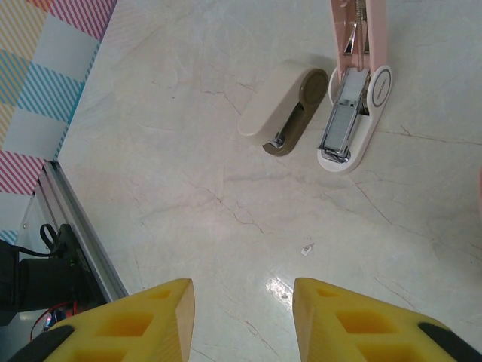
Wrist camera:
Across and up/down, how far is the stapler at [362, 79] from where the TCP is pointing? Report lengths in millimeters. right: 69 millimeters, then up: 51 millimeters
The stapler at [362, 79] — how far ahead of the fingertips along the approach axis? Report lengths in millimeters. approximately 109 millimeters
